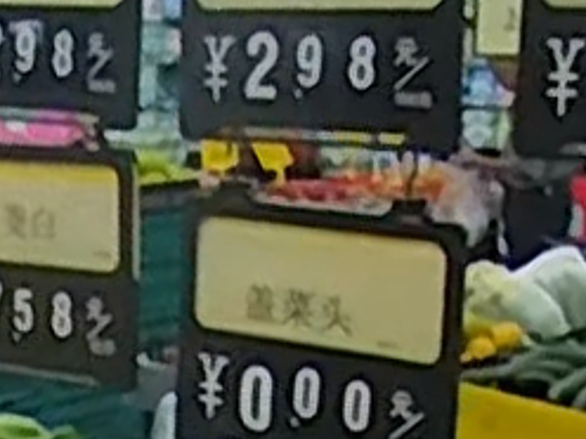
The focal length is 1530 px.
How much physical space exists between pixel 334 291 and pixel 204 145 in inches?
6.32

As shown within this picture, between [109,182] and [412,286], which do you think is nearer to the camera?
[412,286]

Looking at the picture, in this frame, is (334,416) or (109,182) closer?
(334,416)

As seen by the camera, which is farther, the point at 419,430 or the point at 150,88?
the point at 150,88

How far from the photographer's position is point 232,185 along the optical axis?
1.16 m

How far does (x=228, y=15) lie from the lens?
1.17 m

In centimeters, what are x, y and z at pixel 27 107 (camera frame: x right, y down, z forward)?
(-22.8, -9.6, 130.1)

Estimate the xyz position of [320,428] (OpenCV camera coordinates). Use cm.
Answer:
(2.0, 15.3, 111.5)

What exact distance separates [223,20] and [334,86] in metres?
0.12

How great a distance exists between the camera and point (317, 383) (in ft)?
3.65

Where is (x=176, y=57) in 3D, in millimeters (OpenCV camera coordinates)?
(-92, -127, 1196)

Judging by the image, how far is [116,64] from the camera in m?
1.24

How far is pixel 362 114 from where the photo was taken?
3.568 feet

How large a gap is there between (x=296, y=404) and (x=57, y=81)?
357mm

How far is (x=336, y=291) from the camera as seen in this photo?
1114 mm

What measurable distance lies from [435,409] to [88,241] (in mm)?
347

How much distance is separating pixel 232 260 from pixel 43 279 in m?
0.21

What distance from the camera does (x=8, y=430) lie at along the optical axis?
2.29 meters

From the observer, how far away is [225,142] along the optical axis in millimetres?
1164

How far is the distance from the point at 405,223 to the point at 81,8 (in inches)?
14.44

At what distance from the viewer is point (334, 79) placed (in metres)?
1.10
